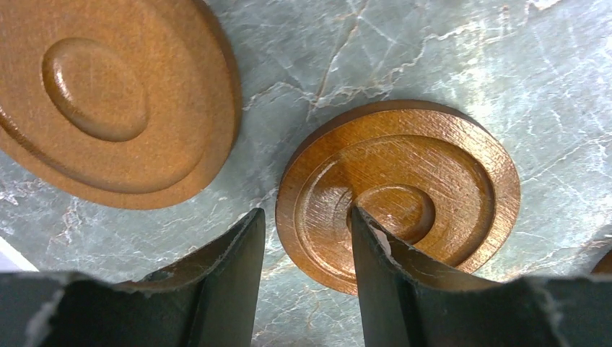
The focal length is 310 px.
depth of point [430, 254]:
15.2cm.
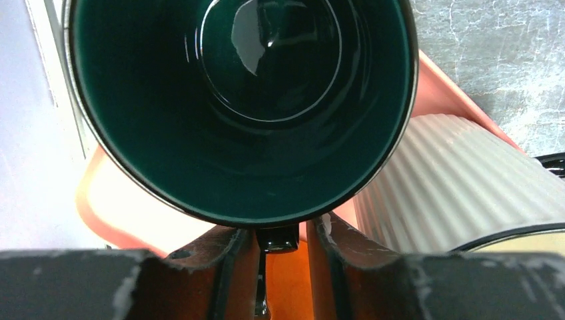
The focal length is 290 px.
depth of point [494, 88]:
15.5cm.
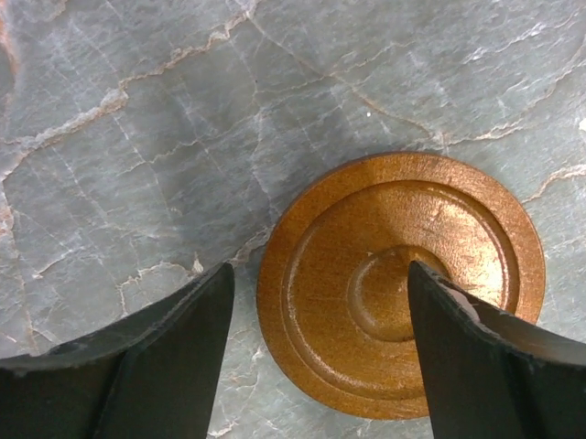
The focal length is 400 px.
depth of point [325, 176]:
14.1cm.
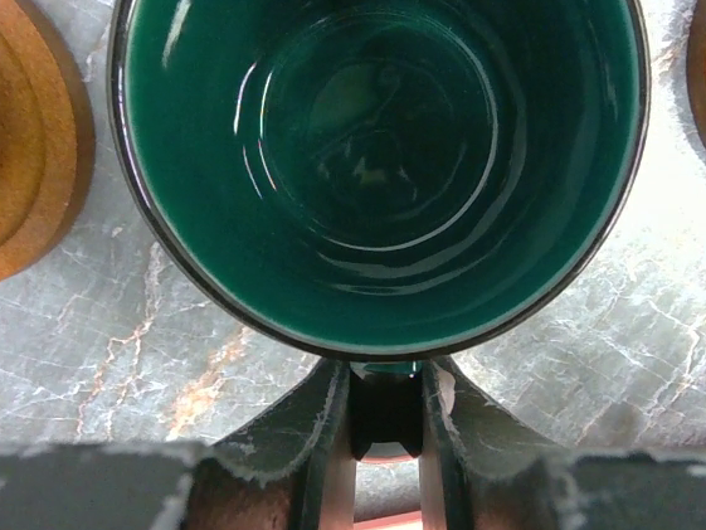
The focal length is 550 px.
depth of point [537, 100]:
12.0cm.
